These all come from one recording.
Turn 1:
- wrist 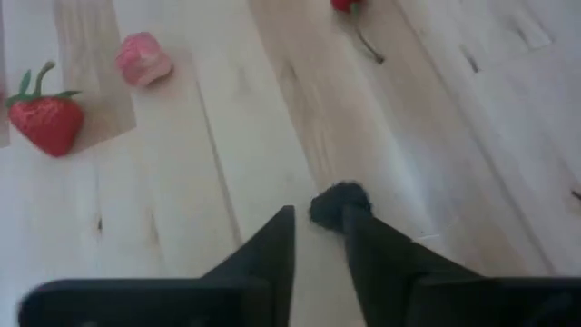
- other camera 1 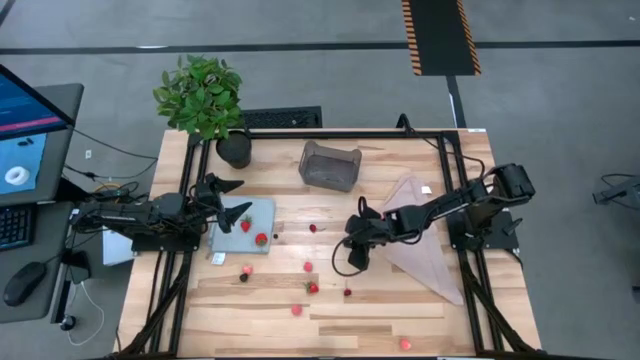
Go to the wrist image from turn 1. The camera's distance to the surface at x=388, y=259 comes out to 67 mm.
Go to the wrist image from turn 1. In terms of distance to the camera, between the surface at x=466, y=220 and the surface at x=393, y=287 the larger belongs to the surface at x=466, y=220.
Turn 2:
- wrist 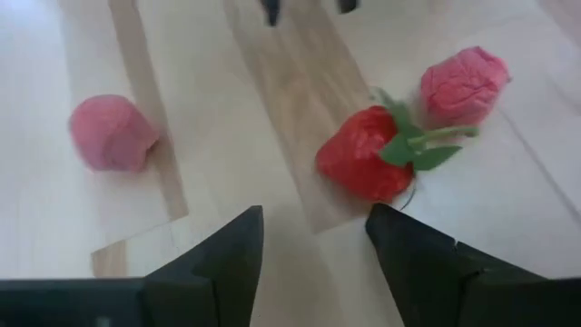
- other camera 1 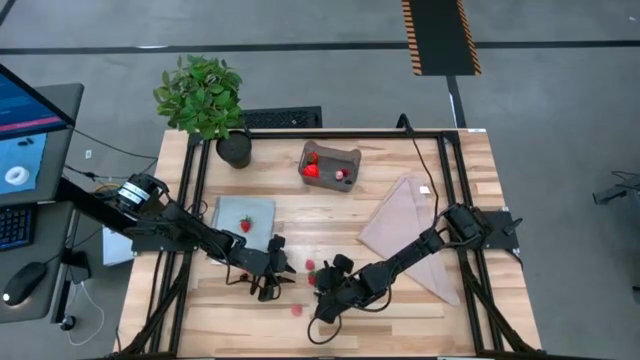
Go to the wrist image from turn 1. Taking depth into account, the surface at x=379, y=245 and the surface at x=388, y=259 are 6 mm apart.
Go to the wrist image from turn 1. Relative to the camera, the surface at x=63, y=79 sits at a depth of 195 mm.
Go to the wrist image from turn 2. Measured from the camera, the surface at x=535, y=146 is 102 mm away.
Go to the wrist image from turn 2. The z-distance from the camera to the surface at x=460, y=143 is 103 mm.
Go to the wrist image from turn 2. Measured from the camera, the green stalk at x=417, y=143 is 92 mm away.
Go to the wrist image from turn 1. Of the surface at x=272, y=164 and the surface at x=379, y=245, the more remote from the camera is the surface at x=272, y=164.
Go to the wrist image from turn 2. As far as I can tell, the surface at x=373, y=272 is 95 mm from the camera.
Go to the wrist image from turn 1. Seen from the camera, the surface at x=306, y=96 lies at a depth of 159 mm.
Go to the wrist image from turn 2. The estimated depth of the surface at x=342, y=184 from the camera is 100 mm.
